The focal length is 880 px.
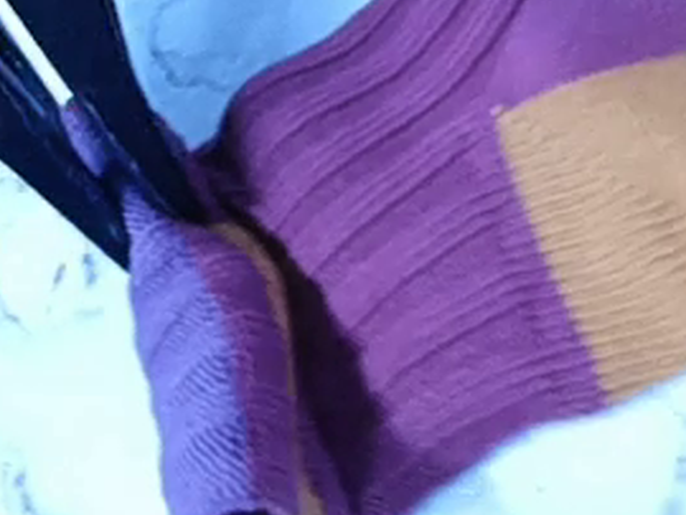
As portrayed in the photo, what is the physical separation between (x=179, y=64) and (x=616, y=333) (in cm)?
11.7

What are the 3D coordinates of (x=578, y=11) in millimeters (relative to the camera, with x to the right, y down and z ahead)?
(37, -38, 131)

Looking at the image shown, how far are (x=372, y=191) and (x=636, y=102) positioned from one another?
0.04 meters

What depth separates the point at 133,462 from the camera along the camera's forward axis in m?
0.17

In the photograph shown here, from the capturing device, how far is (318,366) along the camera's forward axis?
0.453ft

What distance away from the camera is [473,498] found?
0.13 meters

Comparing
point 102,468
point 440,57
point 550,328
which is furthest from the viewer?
point 102,468

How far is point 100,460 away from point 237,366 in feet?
0.20

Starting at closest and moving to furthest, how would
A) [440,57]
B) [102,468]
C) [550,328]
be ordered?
[550,328]
[440,57]
[102,468]

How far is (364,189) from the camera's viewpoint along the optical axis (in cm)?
14.2

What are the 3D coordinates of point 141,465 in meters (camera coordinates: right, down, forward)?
(-0.039, 0.040, 0.163)

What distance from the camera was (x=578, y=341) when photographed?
0.12 metres

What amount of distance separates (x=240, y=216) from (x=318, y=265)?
0.02m

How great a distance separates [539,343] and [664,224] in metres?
0.02

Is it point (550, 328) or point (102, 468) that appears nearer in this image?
point (550, 328)

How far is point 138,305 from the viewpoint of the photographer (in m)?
0.14

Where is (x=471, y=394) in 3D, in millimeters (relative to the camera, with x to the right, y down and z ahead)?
(19, 20, 126)

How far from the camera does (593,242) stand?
0.396 feet

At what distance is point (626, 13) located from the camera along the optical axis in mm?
125

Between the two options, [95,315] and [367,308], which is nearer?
[367,308]

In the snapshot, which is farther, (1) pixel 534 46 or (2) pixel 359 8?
(2) pixel 359 8

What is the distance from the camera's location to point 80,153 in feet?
0.48

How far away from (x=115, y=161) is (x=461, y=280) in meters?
0.06
